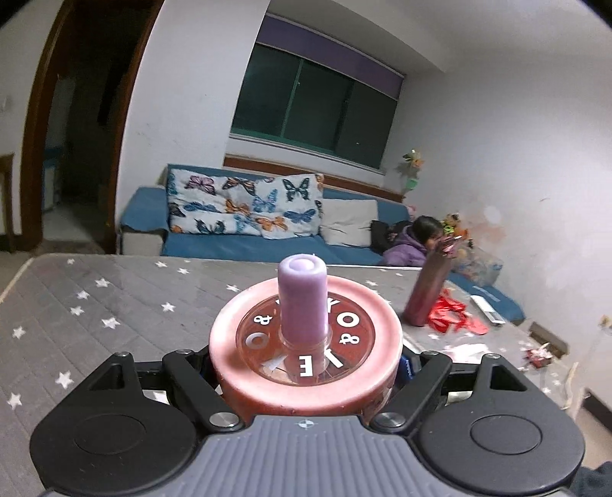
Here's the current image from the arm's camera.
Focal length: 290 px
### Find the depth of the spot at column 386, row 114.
The spot at column 386, row 114 sits about 2993 millimeters away.

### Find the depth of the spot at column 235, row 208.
The spot at column 235, row 208 sits about 1842 millimeters away.

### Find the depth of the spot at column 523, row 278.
The spot at column 523, row 278 sits about 1869 millimeters away.

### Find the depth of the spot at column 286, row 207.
The spot at column 286, row 207 sits about 2017 millimeters away.

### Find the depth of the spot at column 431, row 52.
The spot at column 431, row 52 sits about 2166 millimeters away.

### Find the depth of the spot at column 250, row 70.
The spot at column 250, row 70 sits about 2210 millimeters away.

